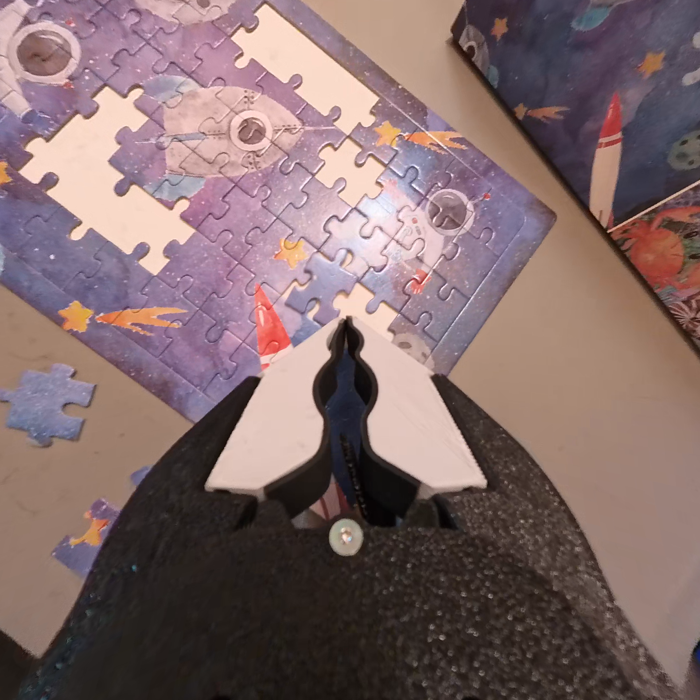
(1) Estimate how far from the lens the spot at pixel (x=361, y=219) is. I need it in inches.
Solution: 6.3
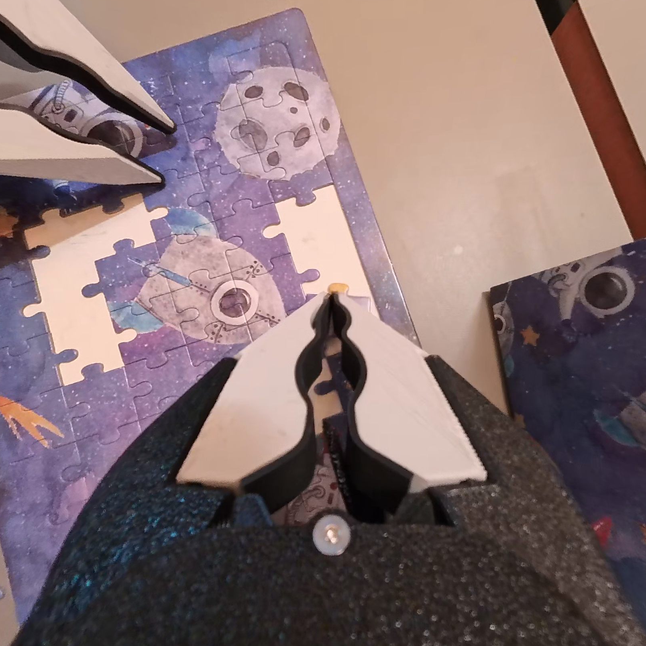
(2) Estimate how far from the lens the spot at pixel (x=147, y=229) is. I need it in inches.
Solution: 6.6
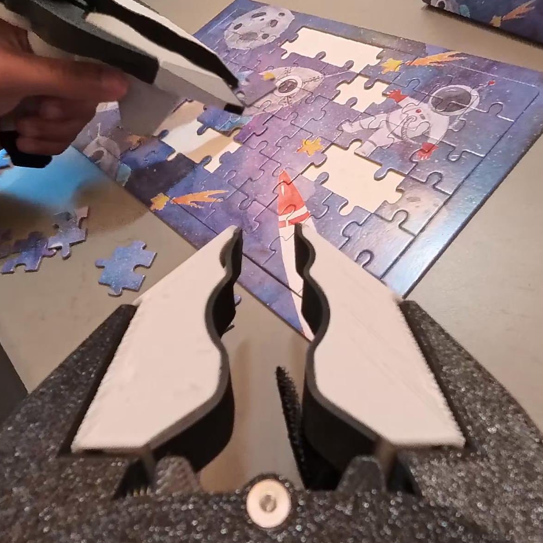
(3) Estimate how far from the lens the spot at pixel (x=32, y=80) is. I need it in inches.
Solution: 8.2
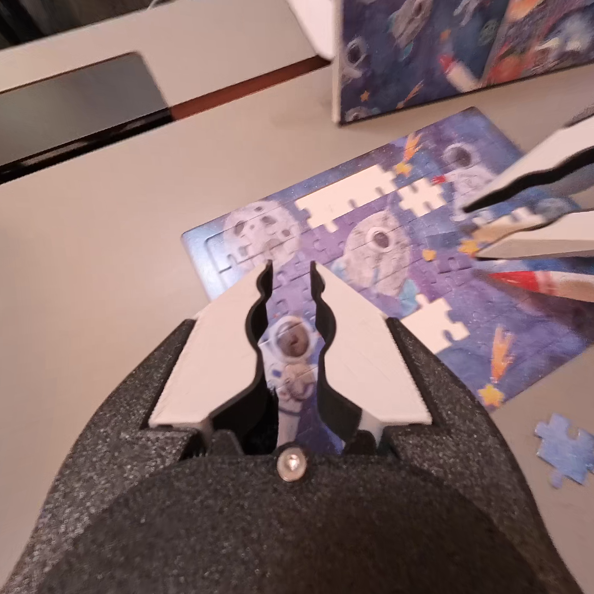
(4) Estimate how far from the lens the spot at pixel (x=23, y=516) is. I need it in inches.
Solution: 6.2
